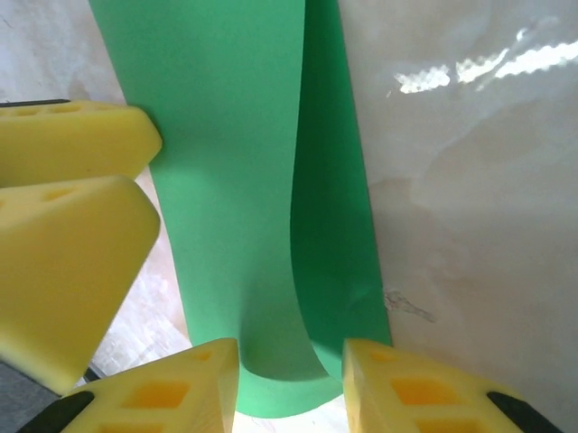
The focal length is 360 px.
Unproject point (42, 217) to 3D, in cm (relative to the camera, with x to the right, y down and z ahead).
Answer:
(-4.2, 0.0, 6.0)

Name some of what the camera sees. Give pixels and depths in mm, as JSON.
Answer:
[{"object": "sheet", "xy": [225, 135], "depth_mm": 96}]

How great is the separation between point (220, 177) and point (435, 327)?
0.07 meters

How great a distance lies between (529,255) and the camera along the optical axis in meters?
0.06

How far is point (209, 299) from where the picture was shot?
140 millimetres

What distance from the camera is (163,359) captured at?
7.7 centimetres

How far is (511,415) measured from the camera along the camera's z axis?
5.6cm

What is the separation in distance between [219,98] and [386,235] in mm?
54

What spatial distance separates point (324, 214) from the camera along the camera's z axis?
0.09 metres

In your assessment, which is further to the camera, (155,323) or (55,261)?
(155,323)

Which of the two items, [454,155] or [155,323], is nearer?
[454,155]

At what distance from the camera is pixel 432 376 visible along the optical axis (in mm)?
69

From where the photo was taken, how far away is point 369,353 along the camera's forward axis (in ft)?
0.26

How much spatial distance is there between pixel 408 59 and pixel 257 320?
92 millimetres

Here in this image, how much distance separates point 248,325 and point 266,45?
0.297ft

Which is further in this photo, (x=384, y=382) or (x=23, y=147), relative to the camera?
(x=23, y=147)

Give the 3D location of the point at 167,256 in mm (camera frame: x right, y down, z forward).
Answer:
(-56, 17, 162)

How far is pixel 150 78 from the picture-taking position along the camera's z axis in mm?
109
